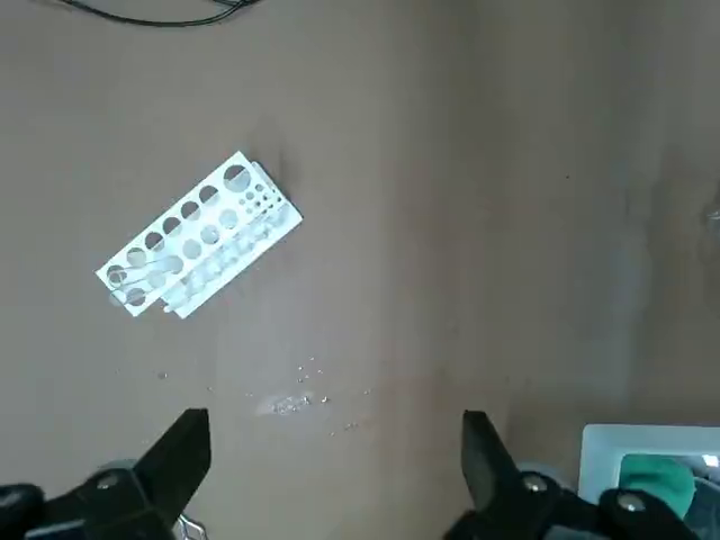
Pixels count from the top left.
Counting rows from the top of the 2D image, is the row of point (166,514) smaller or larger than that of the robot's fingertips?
Larger.
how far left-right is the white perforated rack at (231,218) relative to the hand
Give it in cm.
Left 14.7 cm.
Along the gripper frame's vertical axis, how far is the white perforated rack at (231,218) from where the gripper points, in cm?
Up 7.2 cm.
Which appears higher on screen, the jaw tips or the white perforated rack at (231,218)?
The white perforated rack at (231,218).
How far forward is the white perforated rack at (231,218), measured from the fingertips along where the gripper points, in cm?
35.2 cm.
